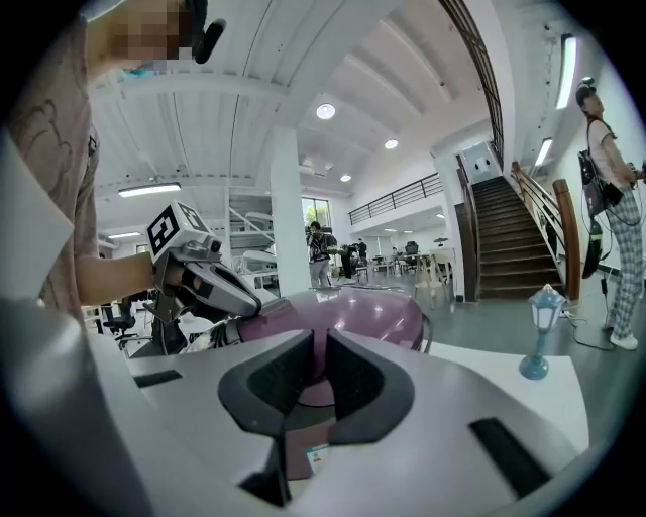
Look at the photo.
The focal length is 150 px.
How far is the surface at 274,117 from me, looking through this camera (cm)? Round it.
141 centimetres
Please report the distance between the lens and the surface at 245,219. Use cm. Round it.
141 centimetres
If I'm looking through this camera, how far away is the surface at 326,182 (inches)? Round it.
309 inches
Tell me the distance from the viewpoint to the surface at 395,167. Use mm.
6142 millimetres
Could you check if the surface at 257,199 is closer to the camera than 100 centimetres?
no
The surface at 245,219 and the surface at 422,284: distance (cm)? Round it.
239 centimetres
